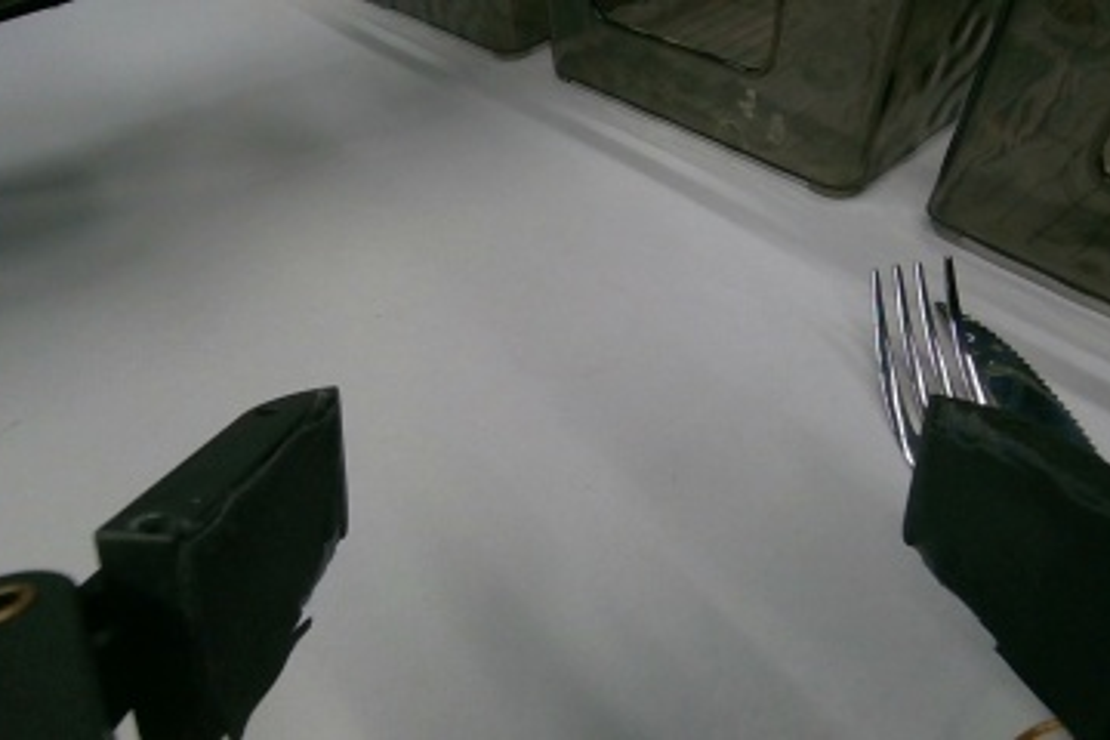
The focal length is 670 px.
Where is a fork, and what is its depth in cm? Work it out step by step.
Location: (932, 371)
Opposite edges: (879, 372), (966, 349)
Size in pixels = sqrt((966 - 879)^2 + (372 - 349)^2) = 90 px
True size ≈ 2.3 cm
Distance = focal length * true size / size in pixels = 670 * 2.3 / 90 = 17.1 cm
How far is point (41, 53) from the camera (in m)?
0.385
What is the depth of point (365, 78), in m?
0.312
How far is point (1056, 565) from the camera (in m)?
0.069
